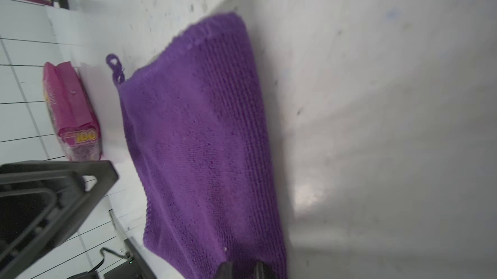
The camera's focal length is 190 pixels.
Operator: Does the pink-purple snack packet at column 71, row 113 sit on the left-hand side of the gripper in this picture? Return JSON.
Robot: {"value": true}
Operator: Report the distance the pink-purple snack packet at column 71, row 113 lies ahead of the fingertips along the gripper's heading. (Unit: cm) Return JSON.
Robot: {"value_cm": 25.3}
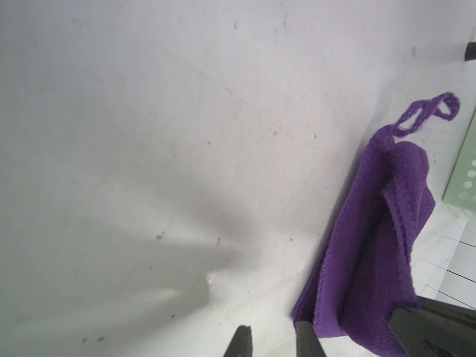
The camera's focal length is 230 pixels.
Operator: Does the cloth at column 369, row 246 sit on the left-hand side of the gripper in this picture? Return JSON.
Robot: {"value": false}
Operator: Report the distance the cloth at column 369, row 246 lies ahead of the fingertips along the gripper's heading. (Unit: cm) Return JSON.
Robot: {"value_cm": 7.3}
